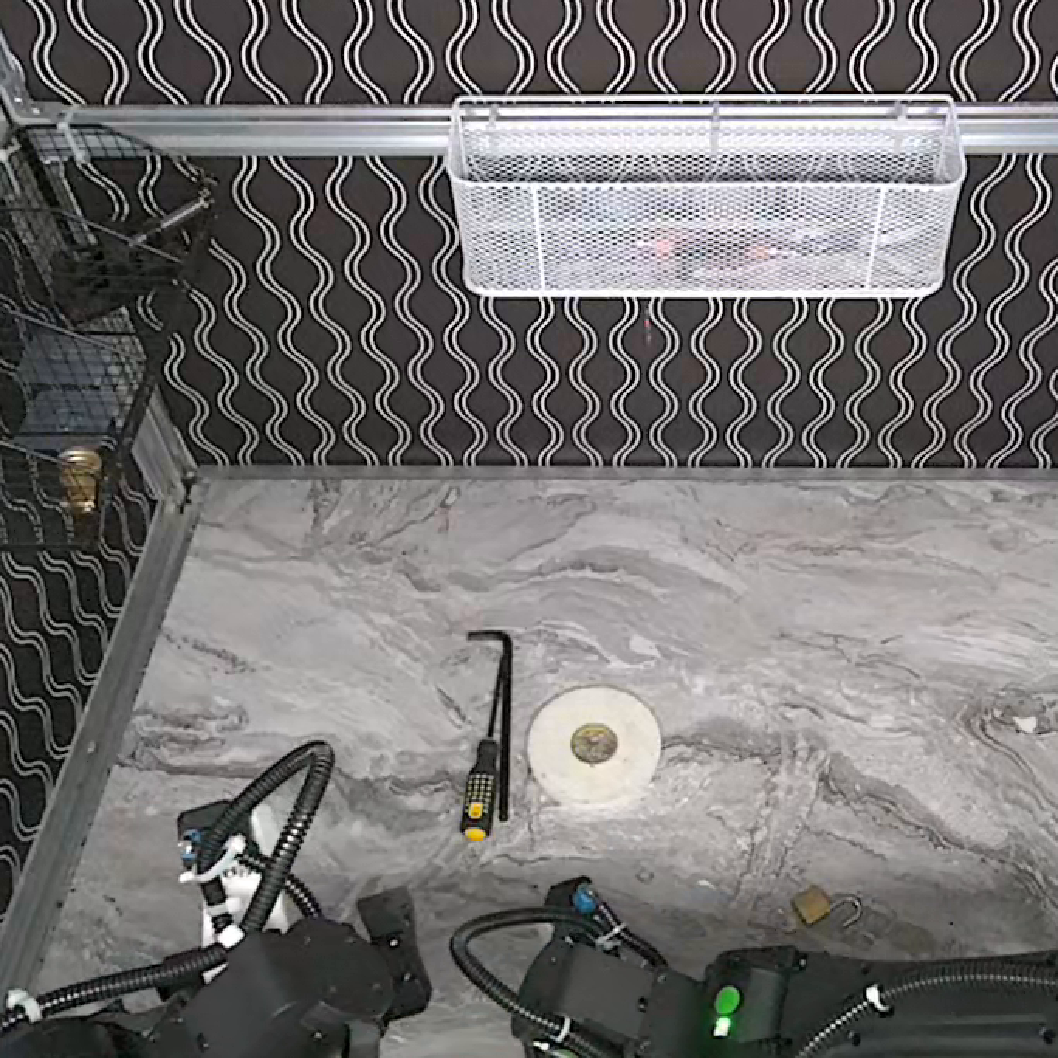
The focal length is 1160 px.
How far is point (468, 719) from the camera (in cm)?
103.6
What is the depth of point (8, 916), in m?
0.97
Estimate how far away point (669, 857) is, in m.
0.95
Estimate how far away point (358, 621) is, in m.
1.11
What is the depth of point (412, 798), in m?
0.99
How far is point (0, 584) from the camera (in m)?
0.95
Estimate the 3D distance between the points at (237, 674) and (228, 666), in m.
0.01
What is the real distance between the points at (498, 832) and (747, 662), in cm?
27.8
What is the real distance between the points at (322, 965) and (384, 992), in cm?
3.4
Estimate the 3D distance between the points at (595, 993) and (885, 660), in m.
0.55
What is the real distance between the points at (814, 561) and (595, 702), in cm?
26.8
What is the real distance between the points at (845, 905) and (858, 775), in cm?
12.3
